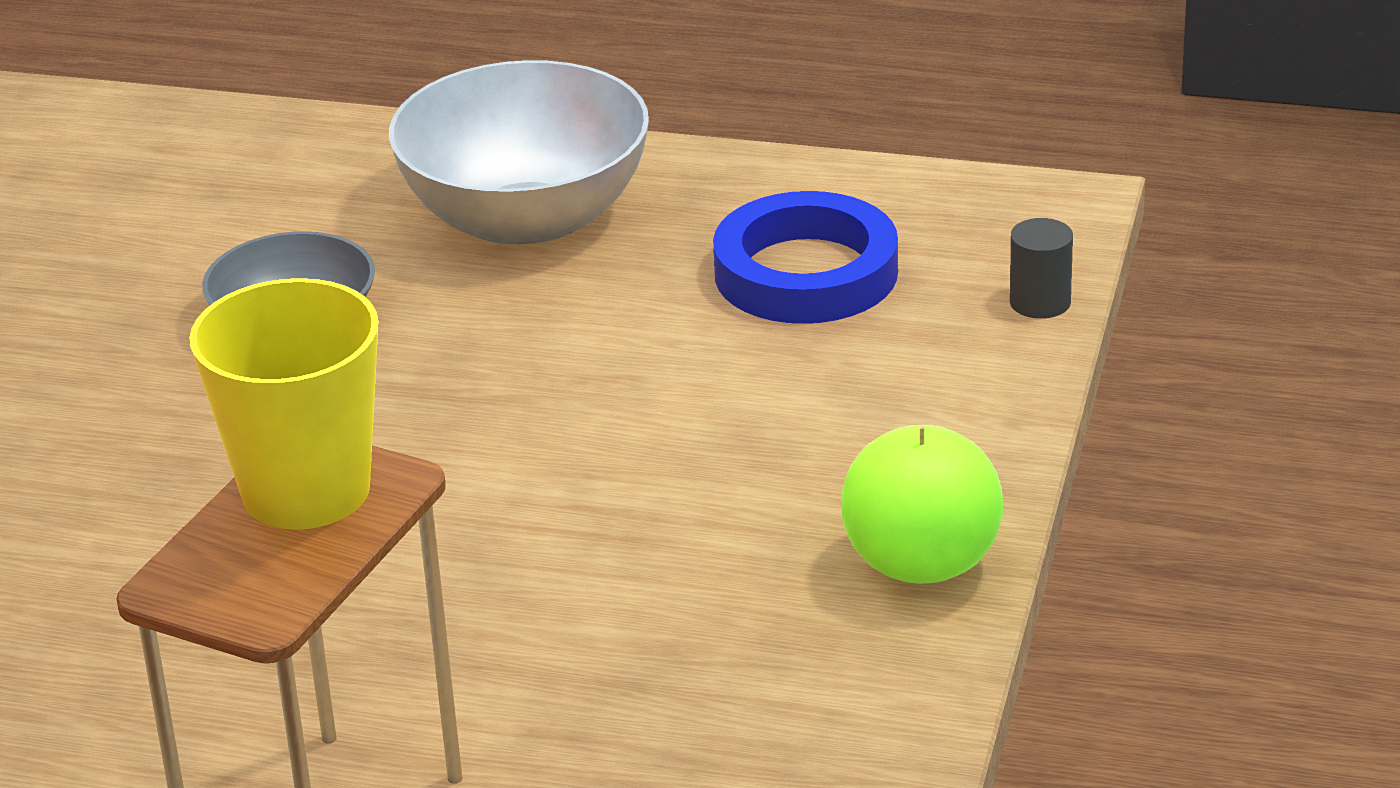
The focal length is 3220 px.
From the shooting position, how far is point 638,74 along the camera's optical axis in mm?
3608

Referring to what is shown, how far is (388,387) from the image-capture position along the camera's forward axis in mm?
1851

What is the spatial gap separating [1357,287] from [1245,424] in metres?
0.27

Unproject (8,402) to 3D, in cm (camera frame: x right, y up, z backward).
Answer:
(-39.8, -0.5, -185.4)

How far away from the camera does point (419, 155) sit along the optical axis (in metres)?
2.00

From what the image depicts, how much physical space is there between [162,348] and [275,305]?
1.514 ft

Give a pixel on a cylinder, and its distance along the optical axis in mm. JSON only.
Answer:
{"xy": [1041, 268], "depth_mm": 1863}

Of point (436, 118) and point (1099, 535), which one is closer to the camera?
point (436, 118)

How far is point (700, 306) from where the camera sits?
6.259 ft

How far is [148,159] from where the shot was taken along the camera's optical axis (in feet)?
6.81

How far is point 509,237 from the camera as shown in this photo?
6.365 feet

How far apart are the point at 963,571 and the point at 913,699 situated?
0.289 ft

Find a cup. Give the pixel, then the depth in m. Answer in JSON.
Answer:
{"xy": [294, 421], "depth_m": 1.397}

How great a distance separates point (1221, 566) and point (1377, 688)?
0.20 metres

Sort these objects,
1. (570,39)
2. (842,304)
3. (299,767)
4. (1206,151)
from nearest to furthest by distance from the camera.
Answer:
(299,767)
(842,304)
(1206,151)
(570,39)

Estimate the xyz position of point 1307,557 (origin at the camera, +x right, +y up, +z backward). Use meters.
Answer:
(0.536, -0.144, -2.844)

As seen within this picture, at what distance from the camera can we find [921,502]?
5.359 feet

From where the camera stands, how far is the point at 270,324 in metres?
1.45

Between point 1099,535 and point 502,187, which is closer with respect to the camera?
point 502,187
